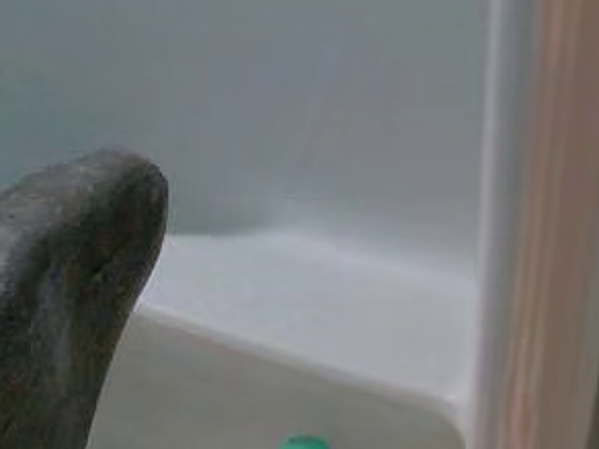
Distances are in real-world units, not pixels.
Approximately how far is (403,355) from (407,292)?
0.102 feet

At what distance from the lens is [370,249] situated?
0.37m

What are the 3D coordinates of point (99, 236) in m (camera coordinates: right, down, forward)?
(-0.020, 0.001, 0.086)

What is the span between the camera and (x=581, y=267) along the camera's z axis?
25.3cm

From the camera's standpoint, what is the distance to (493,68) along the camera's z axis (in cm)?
22.4

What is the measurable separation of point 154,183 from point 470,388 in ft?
0.72

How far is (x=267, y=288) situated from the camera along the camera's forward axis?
1.227 feet

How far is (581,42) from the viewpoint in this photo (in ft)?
0.69

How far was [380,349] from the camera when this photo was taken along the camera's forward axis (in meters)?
0.34

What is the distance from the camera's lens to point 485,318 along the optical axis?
0.28 m

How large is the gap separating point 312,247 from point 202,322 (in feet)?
0.20

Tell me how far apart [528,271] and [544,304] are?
1.4 centimetres

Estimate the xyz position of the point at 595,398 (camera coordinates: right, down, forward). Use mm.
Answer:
(102, 60, 287)

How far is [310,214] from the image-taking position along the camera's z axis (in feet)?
1.25

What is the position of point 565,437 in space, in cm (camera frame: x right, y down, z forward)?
(9.3, 7.5, 29.4)

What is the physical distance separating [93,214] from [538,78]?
16.2 centimetres

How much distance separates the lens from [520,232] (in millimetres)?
248
